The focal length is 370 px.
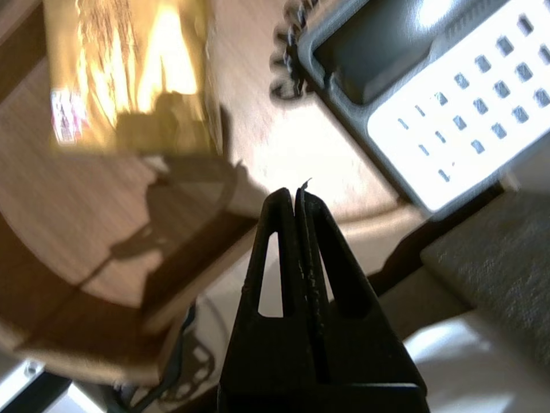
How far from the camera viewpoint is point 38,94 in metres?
0.342

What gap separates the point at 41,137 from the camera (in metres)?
0.353

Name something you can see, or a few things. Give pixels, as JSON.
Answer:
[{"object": "cord", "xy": [287, 63]}, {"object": "phone", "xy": [485, 103]}, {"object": "gold pack", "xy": [130, 75]}, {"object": "table", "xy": [56, 207]}]

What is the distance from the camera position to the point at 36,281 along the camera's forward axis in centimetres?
34.7

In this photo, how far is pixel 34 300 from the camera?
0.330m

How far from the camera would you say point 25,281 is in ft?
1.108
